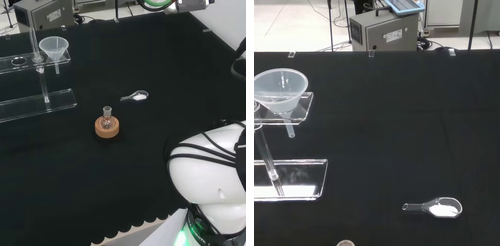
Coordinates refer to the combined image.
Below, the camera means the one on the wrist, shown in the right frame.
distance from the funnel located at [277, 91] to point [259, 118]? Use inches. Looks like 2.1 inches.
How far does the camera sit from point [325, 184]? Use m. Looks like 0.635 meters.
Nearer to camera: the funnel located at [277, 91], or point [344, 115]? That's the funnel located at [277, 91].
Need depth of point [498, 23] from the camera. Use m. 2.170 meters from the camera.
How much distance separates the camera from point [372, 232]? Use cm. About 54.9 centimeters from the camera.
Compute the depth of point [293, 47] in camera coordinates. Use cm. Estimated at 253.8 centimeters.
